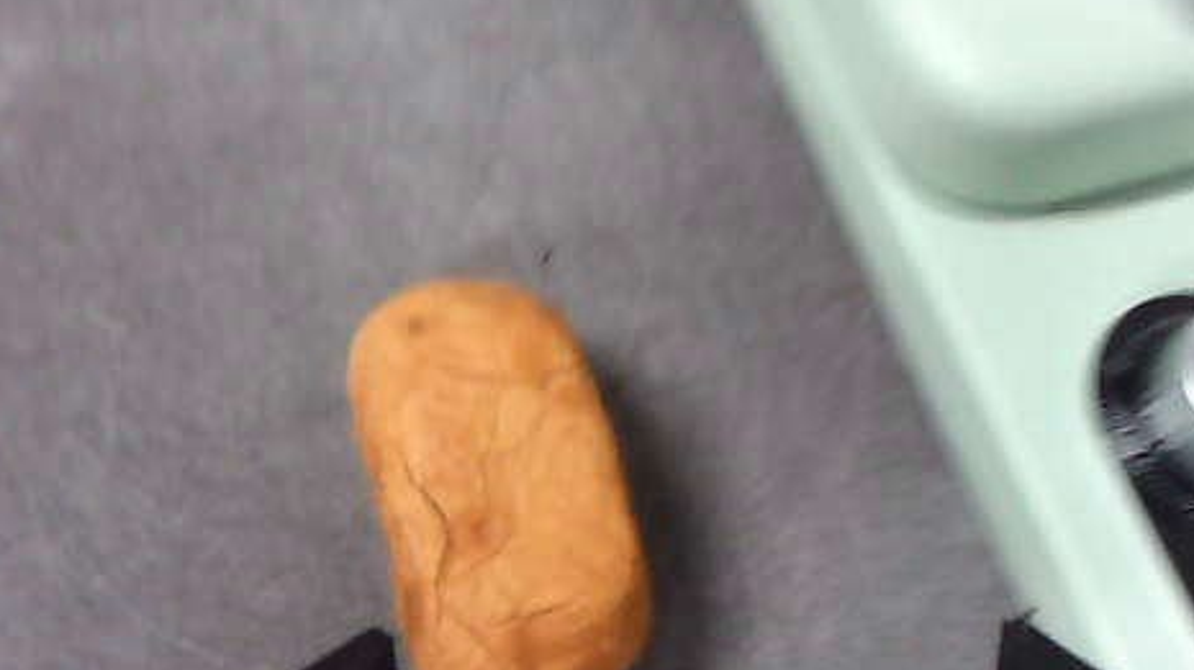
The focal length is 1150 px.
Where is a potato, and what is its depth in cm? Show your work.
Pixel: (484, 429)
Edge pixels: (383, 528), (620, 468)
Size in pixels = √((620 − 383)² + (528 − 468)²) = 244 px
Real size ≈ 4.4 cm
Depth = focal length × real size ÷ size in pixels = 1150 × 4.4 ÷ 244 = 20.7 cm
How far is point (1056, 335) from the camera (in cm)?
22.2
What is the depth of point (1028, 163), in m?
0.218
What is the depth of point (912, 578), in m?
0.260
